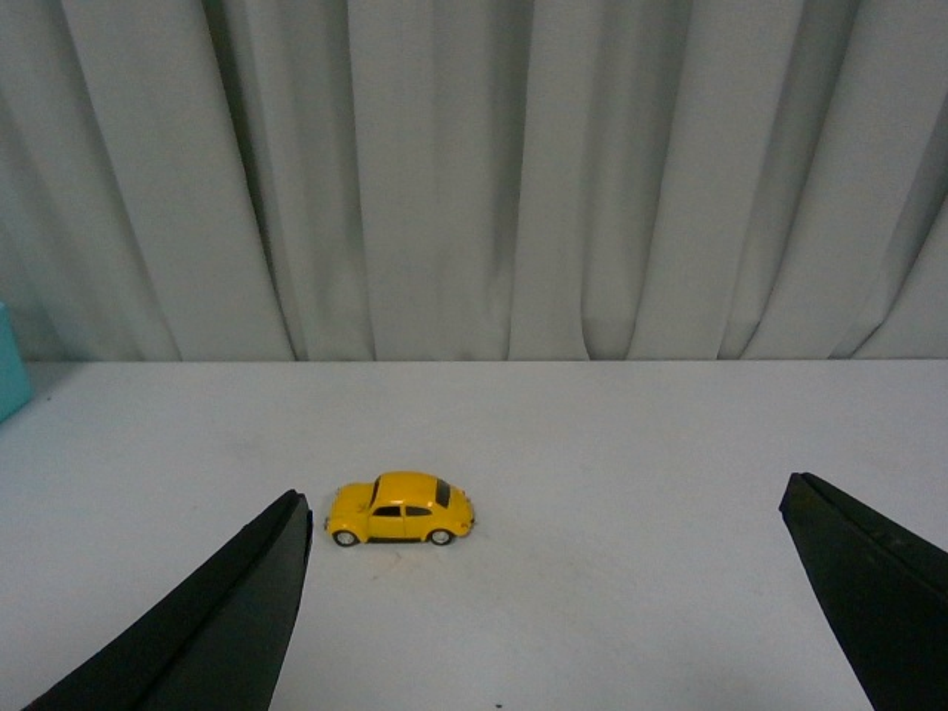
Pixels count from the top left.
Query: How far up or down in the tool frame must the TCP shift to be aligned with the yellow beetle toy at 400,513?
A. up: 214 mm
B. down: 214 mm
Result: B. down: 214 mm
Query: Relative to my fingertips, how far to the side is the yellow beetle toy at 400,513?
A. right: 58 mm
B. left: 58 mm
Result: B. left: 58 mm
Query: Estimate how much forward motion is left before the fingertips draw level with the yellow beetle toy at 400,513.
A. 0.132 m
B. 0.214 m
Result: B. 0.214 m
